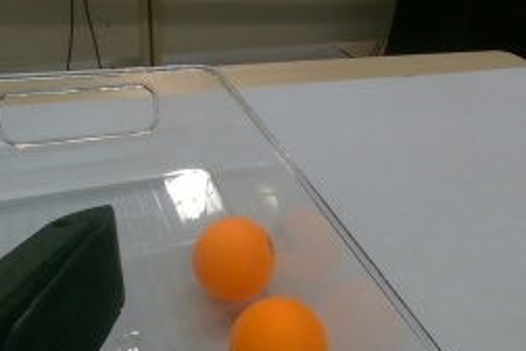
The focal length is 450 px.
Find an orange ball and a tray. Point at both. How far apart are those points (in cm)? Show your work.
Orange ball: pixel (278, 337), depth ≈ 17.5 cm
Tray: pixel (172, 159), depth ≈ 32.3 cm
Offset across the image ≈ 11.1 cm
Depth offset = 32.3 - 17.5 = 14.8 cm
Straight-line distance = √(offset across the image² + depth offset²) = √(11.1² + 14.8²) = 18.5 cm
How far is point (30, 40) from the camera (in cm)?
129.7
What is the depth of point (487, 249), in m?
0.296
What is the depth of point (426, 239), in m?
0.295
